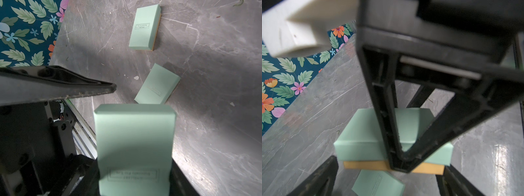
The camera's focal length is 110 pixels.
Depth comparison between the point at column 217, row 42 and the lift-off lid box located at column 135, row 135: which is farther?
The point at column 217, row 42.
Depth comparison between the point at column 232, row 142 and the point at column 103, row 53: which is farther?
The point at column 103, row 53.
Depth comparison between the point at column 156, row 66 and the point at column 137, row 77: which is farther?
The point at column 137, row 77.
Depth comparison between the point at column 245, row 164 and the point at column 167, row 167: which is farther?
The point at column 245, row 164.
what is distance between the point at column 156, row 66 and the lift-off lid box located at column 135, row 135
~16.0 cm.
